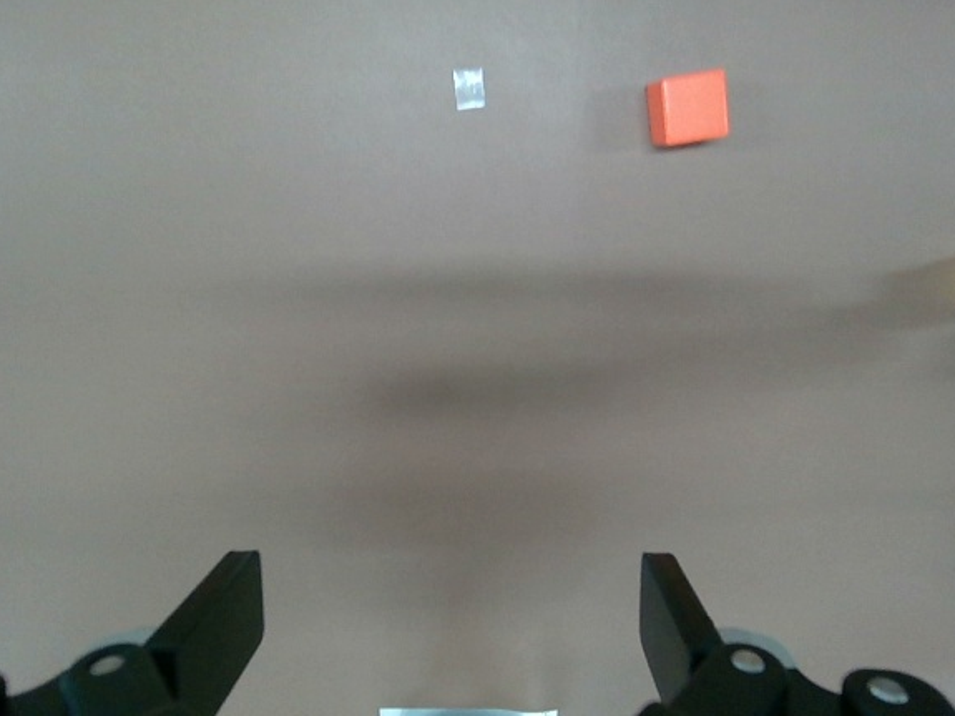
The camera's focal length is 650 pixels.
depth at the orange cube at pixel x=690, y=102 (centimetres) ... 49.3
the orange cube at pixel x=690, y=102 sideways distance from gripper (centimetres; positive means right) ... 16.1
